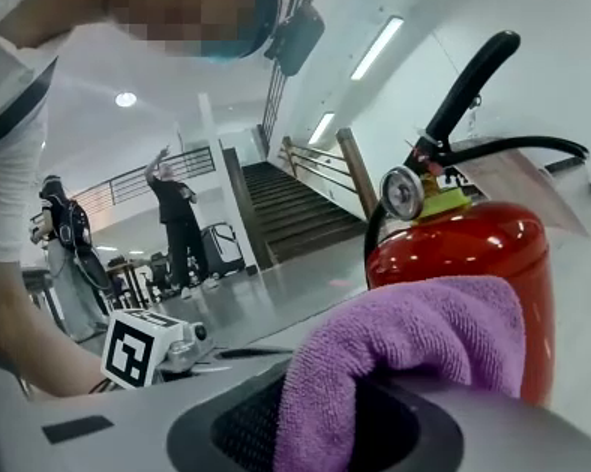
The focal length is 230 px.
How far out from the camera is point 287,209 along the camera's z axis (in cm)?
329.0

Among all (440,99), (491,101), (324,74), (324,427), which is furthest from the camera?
(324,74)

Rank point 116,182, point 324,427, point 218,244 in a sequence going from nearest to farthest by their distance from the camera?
1. point 324,427
2. point 218,244
3. point 116,182

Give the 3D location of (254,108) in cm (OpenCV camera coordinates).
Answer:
(-148.5, -436.5, 726.5)

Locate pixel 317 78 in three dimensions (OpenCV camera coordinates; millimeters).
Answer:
(273, -2370, 3021)

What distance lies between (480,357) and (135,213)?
7.066 meters

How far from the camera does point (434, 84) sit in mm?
2272

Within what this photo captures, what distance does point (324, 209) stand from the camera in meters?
3.098

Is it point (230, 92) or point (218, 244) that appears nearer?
point (218, 244)

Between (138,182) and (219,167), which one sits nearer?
(219,167)

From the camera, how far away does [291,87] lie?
131.28 inches

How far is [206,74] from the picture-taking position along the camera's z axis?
213.51 inches

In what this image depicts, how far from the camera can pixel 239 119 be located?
744.0cm

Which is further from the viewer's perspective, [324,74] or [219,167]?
[324,74]

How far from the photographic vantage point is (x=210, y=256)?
4.213m

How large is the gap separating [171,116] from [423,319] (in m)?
8.022

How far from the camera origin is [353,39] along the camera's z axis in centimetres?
246.2

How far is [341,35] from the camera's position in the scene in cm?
223.6

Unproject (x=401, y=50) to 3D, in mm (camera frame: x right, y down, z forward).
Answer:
(1414, -2679, 2492)

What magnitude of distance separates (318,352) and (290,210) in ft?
10.476

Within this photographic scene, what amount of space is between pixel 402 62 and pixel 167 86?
5825mm

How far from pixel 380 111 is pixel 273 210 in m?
2.439

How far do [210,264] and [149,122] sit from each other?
16.693 ft
